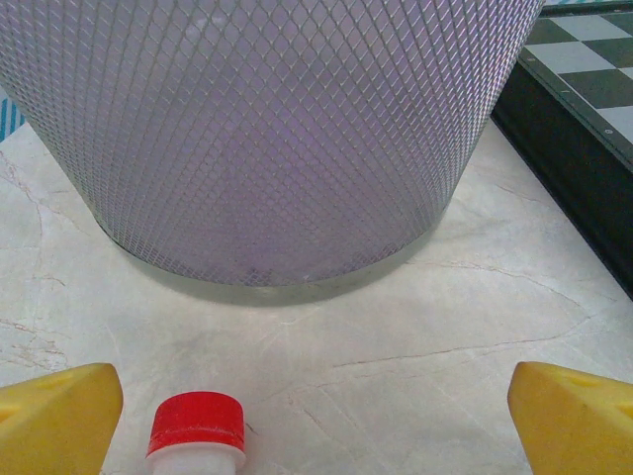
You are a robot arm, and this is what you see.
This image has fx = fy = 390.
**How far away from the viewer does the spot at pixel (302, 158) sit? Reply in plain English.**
The z-distance from the camera to the spot at pixel (302, 158) is 10.3 cm.

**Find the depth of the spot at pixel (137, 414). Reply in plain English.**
The depth of the spot at pixel (137, 414) is 14.8 cm.

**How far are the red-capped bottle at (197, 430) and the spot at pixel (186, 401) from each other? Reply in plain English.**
The real-world distance between the red-capped bottle at (197, 430) and the spot at pixel (186, 401) is approximately 1.2 cm.

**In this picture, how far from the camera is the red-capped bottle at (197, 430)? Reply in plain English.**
As far as I can tell, the red-capped bottle at (197, 430) is 11.6 cm from the camera.

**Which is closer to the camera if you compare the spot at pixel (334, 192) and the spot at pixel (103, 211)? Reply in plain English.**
Between the spot at pixel (103, 211) and the spot at pixel (334, 192), the nearer to the camera turns out to be the spot at pixel (334, 192).

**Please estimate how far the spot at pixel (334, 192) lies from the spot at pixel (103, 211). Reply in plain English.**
Taking depth into account, the spot at pixel (334, 192) and the spot at pixel (103, 211) are 9.3 cm apart.

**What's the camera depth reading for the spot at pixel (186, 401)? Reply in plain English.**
The distance from the camera to the spot at pixel (186, 401) is 12.4 cm.

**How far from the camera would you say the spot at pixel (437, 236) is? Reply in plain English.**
As far as I can tell, the spot at pixel (437, 236) is 20.5 cm from the camera.

